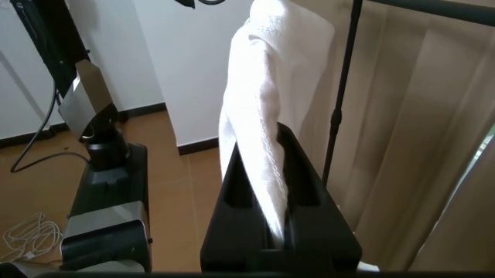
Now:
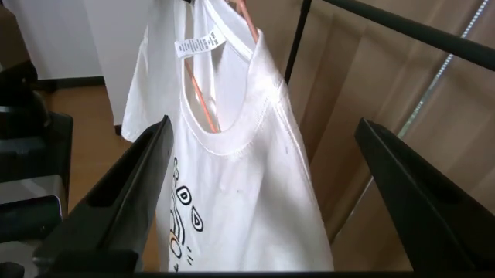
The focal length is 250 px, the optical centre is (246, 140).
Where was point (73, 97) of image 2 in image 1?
[141, 124]
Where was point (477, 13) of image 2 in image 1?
out of view
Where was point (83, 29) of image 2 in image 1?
[146, 64]
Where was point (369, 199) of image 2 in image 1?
[456, 211]
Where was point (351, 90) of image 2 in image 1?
[419, 90]
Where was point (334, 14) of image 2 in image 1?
[389, 11]
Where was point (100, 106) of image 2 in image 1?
[164, 130]
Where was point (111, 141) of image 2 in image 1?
[177, 161]
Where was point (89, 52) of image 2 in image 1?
[152, 83]
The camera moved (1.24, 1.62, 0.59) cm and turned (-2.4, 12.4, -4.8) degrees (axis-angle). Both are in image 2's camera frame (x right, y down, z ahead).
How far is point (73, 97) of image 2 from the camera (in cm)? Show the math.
Match in image 1: (141, 124)
Lens distortion: small
With the camera's turn undone = (141, 124) rotated by (2.4, -12.4, 4.8) degrees = (72, 98)
Disparity in x = 72 - 73 = -1 px, too small to triangulate
Depth ≈ 210.3 cm
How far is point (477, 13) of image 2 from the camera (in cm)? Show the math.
Match in image 1: out of view, so can't triangulate
Depth ≈ 44.4 cm
